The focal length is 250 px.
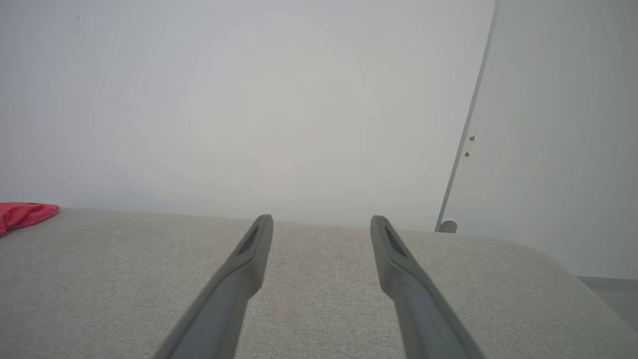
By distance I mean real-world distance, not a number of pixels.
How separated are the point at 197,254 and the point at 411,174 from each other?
44.6cm

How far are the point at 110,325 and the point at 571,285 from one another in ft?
1.802

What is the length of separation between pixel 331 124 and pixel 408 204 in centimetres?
25.5

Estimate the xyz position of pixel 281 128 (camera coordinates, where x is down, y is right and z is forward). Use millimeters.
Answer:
(-147, -84, 525)

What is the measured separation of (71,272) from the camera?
0.995 feet

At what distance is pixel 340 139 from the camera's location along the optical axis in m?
0.527

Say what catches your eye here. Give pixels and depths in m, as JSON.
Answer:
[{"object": "white panel", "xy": [562, 125], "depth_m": 0.519}]

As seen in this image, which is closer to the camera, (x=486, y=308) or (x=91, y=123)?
(x=486, y=308)

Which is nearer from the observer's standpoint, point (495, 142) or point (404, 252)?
point (404, 252)

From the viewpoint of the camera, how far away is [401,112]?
497mm

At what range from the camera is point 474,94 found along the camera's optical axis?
1.600ft

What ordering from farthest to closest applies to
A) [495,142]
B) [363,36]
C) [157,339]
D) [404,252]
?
[495,142], [363,36], [157,339], [404,252]

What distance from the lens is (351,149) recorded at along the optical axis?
21.00 inches

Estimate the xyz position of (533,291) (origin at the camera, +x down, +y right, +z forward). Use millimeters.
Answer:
(118, 265, 300)

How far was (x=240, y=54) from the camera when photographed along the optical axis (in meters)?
0.471

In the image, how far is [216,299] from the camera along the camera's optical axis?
0.070 m

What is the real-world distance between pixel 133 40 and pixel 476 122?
28.55 inches

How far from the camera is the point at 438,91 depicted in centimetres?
47.8
